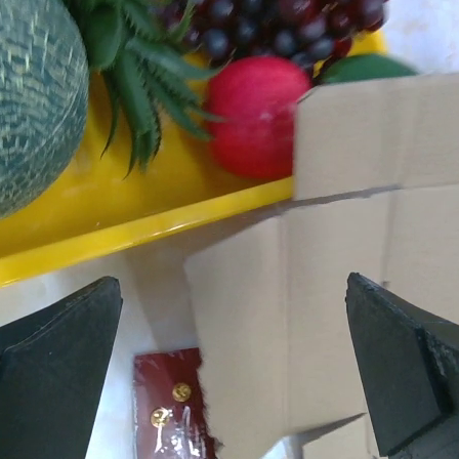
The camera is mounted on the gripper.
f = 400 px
finger-to-small dark red packet gap (centimetres):
14.7
forward reach from the jaw tips to the paper box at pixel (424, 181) (centimetres):
7.4
side shift to align with the yellow fruit tray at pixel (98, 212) (centimetres; positive means right):
-8.0
TCP lateral offset to the paper box (centimetres; count right as positive):
10.1
the yellow fruit tray along-axis offset from the gripper tips (centimetres):
8.3
